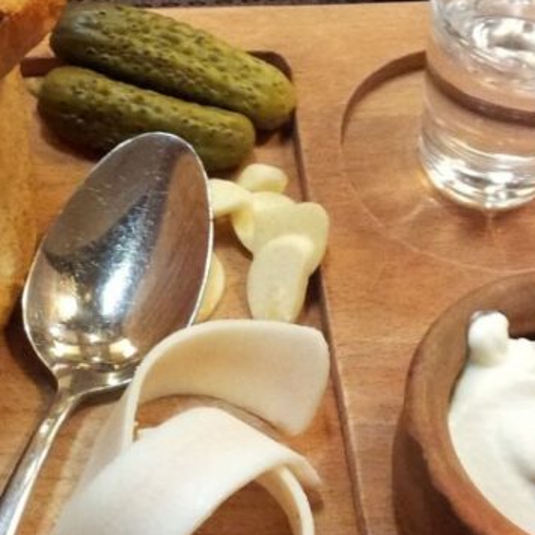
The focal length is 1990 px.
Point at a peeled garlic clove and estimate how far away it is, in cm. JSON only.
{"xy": [281, 278], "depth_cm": 45.4}
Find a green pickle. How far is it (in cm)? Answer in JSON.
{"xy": [174, 61], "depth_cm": 48.4}
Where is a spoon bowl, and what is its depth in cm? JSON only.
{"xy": [122, 261], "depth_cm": 45.7}
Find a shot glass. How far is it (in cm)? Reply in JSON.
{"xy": [519, 61], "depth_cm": 48.6}
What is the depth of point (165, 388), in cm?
44.1
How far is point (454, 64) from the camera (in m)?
0.468
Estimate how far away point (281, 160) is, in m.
0.491
